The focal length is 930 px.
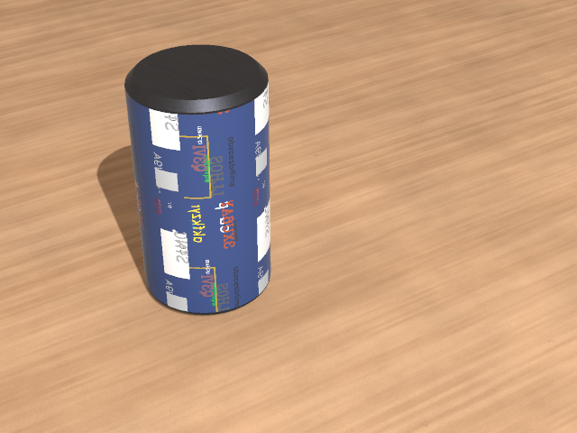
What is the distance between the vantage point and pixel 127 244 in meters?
0.520

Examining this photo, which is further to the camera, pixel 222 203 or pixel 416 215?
pixel 416 215

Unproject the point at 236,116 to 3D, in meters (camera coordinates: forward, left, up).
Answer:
(0.408, 0.023, 0.044)

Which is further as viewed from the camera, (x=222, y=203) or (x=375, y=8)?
(x=375, y=8)

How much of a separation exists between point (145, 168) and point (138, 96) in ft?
0.118

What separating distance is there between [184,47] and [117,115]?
0.692ft

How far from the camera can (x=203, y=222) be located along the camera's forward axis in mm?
433

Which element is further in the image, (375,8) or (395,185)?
(375,8)

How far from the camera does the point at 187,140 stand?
0.408m

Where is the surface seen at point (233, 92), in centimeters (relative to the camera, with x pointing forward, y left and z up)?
(40.7, 2.4, 5.4)

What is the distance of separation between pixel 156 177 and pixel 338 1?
0.442 meters

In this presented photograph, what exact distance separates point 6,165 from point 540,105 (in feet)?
1.205

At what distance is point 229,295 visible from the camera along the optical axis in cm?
46.1

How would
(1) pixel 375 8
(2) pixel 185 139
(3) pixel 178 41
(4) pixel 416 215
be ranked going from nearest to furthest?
(2) pixel 185 139, (4) pixel 416 215, (3) pixel 178 41, (1) pixel 375 8

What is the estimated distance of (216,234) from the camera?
0.438 metres

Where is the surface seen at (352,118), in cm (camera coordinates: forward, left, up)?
(64.1, -4.5, 6.8)

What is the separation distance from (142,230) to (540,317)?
205 mm

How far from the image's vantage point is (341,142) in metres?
0.615

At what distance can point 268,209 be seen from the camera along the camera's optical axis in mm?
460

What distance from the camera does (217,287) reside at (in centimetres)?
45.6

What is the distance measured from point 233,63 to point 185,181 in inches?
2.38

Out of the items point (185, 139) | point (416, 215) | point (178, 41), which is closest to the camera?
point (185, 139)

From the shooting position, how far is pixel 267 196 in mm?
454
